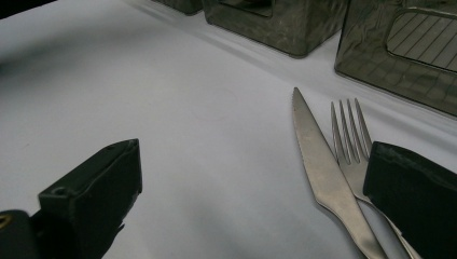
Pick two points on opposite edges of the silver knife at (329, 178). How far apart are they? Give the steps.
Physical span ≈ 2.0 cm
Edges: (312, 188), (341, 173)
Span in the image = √((341 − 312)² + (188 − 173)²) = 33 px
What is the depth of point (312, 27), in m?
0.205
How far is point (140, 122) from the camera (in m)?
0.196
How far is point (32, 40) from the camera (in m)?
0.341
